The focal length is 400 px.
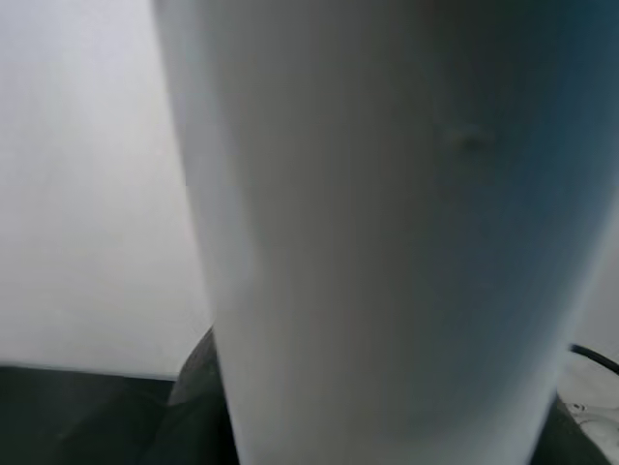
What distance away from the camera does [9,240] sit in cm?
39.3

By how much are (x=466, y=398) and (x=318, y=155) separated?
3.43 inches

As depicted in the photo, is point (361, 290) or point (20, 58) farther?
point (20, 58)

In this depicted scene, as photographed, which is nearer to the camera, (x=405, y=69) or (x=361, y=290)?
(x=361, y=290)

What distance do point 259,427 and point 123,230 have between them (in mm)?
338

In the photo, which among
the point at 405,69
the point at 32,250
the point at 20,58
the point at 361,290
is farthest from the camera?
the point at 32,250

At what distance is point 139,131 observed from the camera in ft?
1.01

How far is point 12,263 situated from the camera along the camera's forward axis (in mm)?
408

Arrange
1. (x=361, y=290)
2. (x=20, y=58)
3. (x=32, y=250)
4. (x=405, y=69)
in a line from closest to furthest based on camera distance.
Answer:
(x=361, y=290), (x=405, y=69), (x=20, y=58), (x=32, y=250)

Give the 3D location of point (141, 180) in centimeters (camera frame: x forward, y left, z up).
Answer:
(32.9, 14.4, 4.3)

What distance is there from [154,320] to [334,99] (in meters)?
0.35

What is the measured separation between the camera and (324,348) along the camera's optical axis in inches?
3.13

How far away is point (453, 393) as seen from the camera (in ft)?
0.24

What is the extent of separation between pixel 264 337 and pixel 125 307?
1.163ft

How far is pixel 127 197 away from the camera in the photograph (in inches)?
13.38

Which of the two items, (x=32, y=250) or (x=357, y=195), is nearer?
(x=357, y=195)

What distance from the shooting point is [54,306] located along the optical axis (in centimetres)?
42.7

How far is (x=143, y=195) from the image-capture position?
33.5 centimetres

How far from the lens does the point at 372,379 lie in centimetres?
7.3

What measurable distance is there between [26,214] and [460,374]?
42.0cm

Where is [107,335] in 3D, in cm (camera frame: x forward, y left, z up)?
(43.1, 22.6, -11.2)

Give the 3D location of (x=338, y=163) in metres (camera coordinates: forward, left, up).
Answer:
(0.131, -0.008, 0.023)

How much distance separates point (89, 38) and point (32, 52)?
51mm
